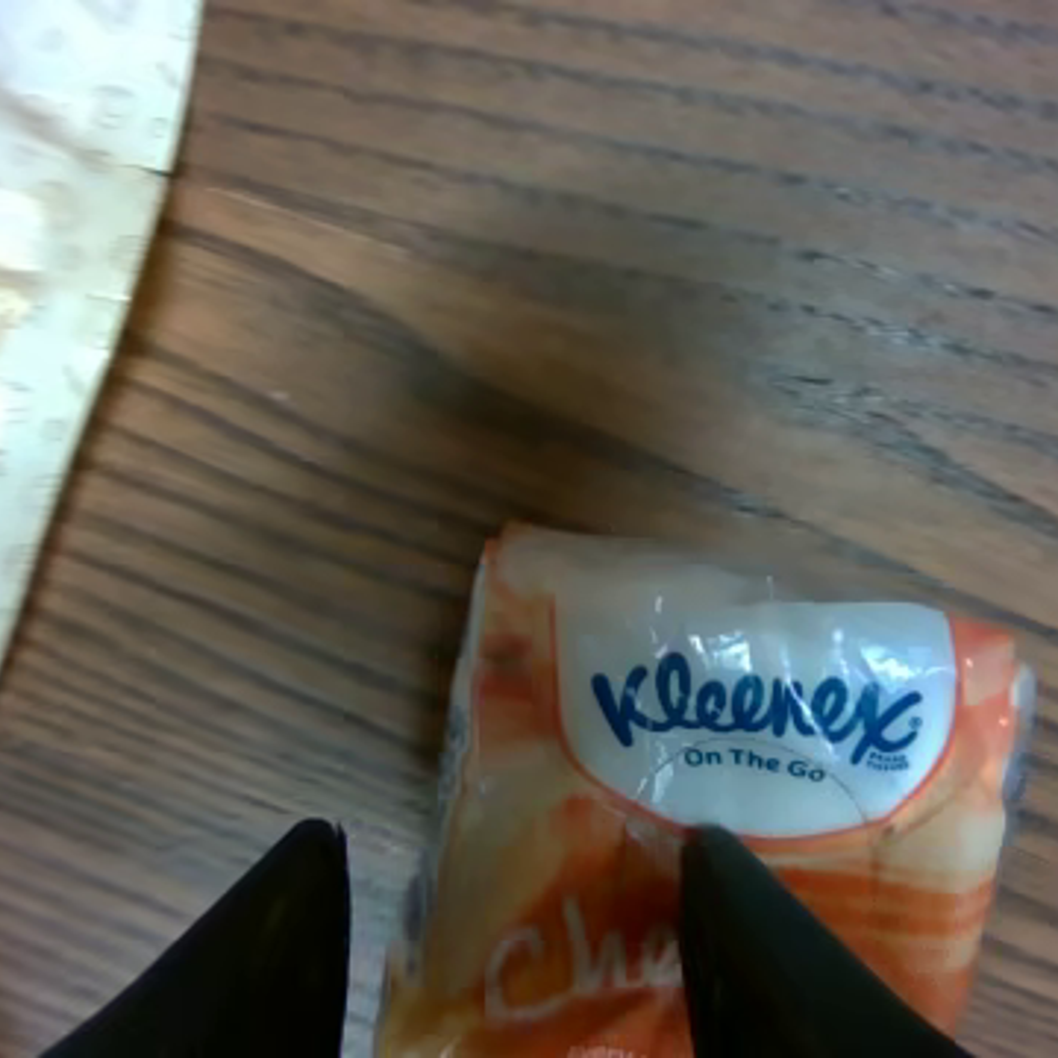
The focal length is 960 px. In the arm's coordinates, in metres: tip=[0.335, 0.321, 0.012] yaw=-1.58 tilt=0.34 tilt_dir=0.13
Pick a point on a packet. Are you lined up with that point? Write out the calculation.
Packet: pixel (680, 700)
Going straight down, the gripper lands at: (521, 875)
Gap right in the picture ≈ 0.014 m
Gap up in the picture ≈ 0.019 m
Picture right, in the arm's axes = (cos(yaw), sin(yaw)) = (cos(-1.58), sin(-1.58)) = (-0.009, -1.000)
Picture up, in the arm's axes = (-sin(yaw), cos(yaw)) = (1.000, -0.009)
Move = gap right × picture right + gap up × picture up = 0.014 × (-0.009, -1.000) + 0.019 × (1.000, -0.009) = (0.019, -0.014) m
Goal = tip + move = (0.335, 0.321) + (0.019, -0.014) = (0.354, 0.307) m
Distance to move = √(0.019² + (-0.014)²) = 0.024 m
Lined up (within 0.02 m)? 0.024 ≥ 0.02, so no
